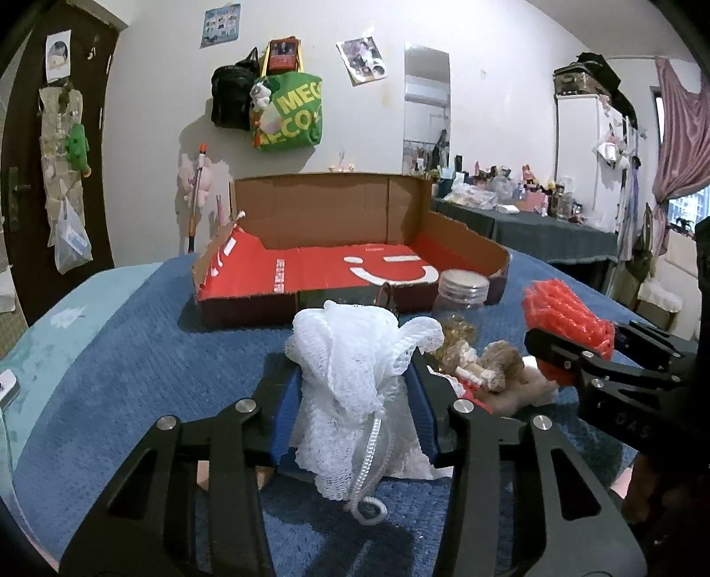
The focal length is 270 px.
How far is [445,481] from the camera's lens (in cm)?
11.8

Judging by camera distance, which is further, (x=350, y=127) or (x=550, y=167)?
(x=550, y=167)

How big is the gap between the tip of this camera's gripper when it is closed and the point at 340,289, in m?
0.077

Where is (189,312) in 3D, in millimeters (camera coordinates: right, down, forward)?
(-189, 34, 278)

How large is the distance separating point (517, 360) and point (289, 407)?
0.552 feet

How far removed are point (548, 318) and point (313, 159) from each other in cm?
132.6

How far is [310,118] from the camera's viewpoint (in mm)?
1049

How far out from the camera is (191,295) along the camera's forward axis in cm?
31.4

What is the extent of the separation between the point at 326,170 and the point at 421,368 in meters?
1.347

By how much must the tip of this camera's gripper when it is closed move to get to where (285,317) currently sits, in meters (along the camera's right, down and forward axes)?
(-0.065, -0.002, 0.129)

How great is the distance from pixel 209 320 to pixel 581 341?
0.304 meters

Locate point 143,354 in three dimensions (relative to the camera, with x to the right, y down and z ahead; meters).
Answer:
(-0.201, 0.068, 0.200)

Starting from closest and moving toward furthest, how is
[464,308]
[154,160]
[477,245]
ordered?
[464,308] → [477,245] → [154,160]

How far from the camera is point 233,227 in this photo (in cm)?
39.7

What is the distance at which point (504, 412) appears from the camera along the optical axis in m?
0.145

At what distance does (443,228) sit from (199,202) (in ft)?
3.764

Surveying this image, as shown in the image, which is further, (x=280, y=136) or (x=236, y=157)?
(x=236, y=157)

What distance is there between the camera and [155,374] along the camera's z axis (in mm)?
180

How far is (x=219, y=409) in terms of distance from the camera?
0.529ft

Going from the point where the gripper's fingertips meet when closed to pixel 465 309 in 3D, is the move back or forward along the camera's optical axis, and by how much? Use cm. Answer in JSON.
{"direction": "forward", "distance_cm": 5.9}

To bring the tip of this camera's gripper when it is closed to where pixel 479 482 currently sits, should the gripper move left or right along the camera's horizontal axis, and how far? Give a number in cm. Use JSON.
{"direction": "right", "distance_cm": 2.7}

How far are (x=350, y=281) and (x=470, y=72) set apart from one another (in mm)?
1687

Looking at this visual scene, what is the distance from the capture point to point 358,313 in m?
0.117

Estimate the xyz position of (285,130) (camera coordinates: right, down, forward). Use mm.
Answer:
(-291, -668, 1044)

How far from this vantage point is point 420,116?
1.267 metres

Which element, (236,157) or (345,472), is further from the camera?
(236,157)

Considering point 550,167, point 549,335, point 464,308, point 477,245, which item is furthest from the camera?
point 550,167
